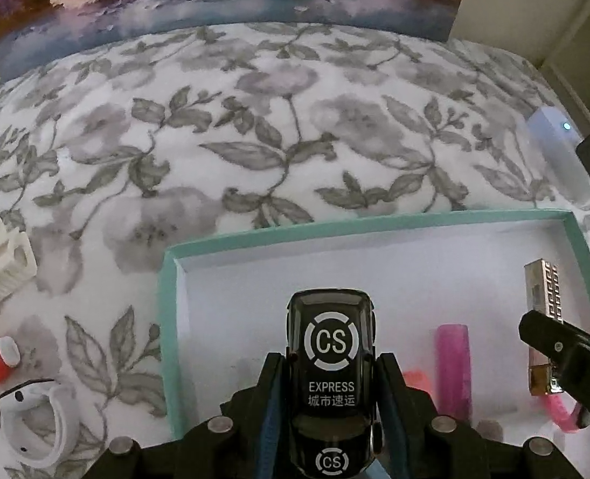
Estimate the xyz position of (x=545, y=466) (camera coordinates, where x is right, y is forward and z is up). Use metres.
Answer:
(0.054, 0.043, -0.048)

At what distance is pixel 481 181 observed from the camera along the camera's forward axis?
236 millimetres

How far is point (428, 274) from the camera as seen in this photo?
191mm

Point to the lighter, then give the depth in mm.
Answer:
(544, 285), 150 mm

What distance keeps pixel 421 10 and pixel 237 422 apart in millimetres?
426

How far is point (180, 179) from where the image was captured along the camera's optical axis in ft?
0.693

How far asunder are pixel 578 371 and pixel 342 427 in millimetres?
87

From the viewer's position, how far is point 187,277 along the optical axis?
0.179 m

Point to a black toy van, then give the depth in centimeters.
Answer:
(331, 366), 9.4 centimeters

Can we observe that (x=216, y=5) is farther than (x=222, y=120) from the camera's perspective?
Yes

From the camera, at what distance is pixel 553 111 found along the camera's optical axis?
0.873ft

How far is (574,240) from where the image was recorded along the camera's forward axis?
0.196 meters

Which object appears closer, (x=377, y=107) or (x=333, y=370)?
(x=333, y=370)

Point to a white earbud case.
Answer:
(35, 419)

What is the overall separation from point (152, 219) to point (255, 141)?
90mm

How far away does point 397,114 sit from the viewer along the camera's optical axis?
0.845 ft

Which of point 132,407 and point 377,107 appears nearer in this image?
point 132,407

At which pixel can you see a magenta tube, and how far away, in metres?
(452, 366), 0.159 metres

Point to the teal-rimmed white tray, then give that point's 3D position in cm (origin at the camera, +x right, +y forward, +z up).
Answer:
[372,224], at (4.2, 17.8, 0.9)

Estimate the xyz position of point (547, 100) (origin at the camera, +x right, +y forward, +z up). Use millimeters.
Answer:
(336, 328, 207)

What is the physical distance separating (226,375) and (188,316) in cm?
3.8

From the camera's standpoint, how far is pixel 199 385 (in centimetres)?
15.5
